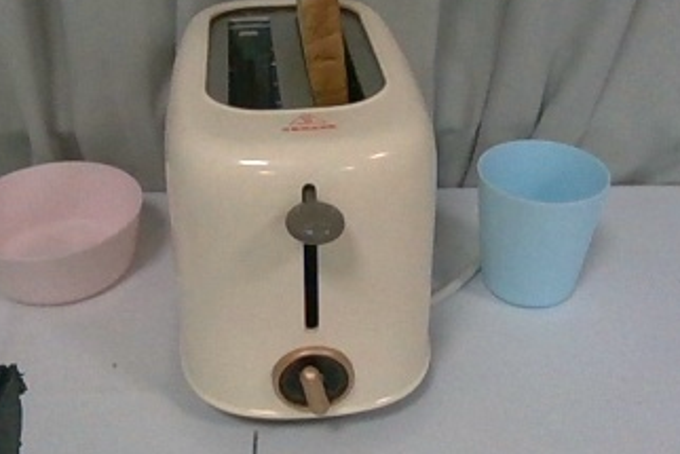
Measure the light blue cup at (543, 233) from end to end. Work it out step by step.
True span ≈ 10.3 cm
Endpoints: (543, 140), (543, 307)
Span in the image = 307 - 140 = 167 px
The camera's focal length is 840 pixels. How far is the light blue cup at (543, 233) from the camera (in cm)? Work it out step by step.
Distance from the camera = focal length × true span / span in the image = 840 × 10.3 / 167 = 51.8 cm
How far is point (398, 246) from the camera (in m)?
0.381
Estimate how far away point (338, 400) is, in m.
0.406
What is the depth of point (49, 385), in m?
0.463
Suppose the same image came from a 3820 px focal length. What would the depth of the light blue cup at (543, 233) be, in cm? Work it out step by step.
Distance from the camera = focal length × true span / span in the image = 3820 × 10.3 / 167 = 235.6 cm
